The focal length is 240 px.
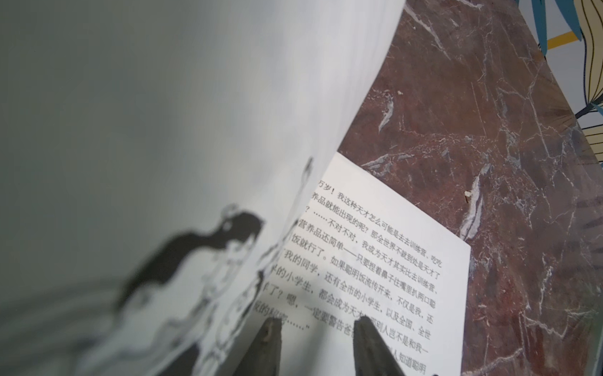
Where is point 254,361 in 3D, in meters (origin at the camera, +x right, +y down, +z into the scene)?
(-0.014, 0.048, 0.071)

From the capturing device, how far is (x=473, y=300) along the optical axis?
17.3 centimetres

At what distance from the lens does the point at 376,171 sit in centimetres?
16.5

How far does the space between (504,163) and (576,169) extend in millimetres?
196

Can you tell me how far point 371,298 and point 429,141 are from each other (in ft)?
0.445

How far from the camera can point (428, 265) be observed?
15.8 cm

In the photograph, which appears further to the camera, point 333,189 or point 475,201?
point 475,201

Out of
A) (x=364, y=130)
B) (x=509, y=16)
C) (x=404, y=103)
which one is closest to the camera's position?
(x=364, y=130)

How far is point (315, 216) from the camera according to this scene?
5.26 inches

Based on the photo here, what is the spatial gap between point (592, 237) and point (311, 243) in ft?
1.324

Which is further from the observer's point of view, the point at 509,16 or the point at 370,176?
the point at 509,16

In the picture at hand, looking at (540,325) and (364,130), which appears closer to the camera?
(364,130)

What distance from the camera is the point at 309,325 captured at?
0.115 m

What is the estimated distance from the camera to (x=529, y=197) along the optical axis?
0.245 m

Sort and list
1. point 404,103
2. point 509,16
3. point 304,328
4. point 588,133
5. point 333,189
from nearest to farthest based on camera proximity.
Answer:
point 304,328, point 333,189, point 404,103, point 509,16, point 588,133

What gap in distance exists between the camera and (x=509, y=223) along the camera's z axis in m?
0.218

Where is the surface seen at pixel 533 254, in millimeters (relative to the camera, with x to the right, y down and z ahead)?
(228, 62, 221)

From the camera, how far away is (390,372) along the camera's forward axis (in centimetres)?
6.4

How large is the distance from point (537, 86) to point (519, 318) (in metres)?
0.323

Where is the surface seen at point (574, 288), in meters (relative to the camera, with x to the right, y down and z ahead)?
(0.294, 0.101, 0.238)

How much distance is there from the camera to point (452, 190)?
0.640 feet

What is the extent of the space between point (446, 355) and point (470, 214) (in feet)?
0.355

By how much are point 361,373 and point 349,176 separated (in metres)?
0.098
